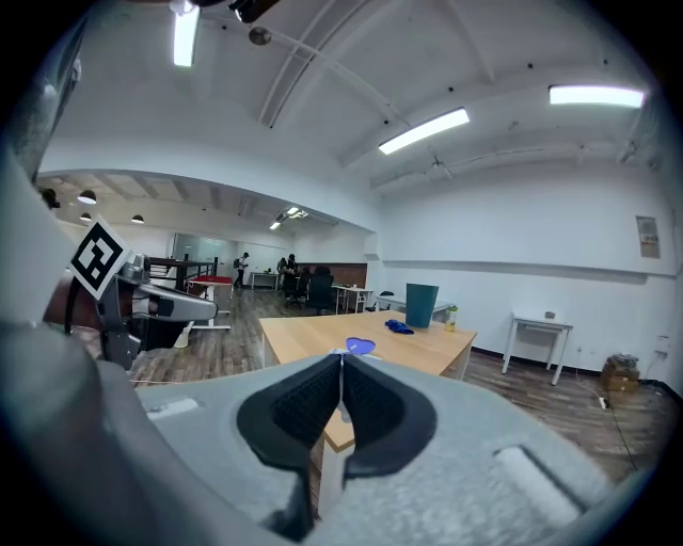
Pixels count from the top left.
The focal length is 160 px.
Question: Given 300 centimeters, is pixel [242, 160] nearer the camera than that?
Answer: yes

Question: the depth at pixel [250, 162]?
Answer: The camera is 188 centimeters from pixel [250, 162].

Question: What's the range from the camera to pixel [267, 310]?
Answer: It's roughly 347 centimeters from the lens.

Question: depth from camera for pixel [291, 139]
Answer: Maybe 221 centimeters.

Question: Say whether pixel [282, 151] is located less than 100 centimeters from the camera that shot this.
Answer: no

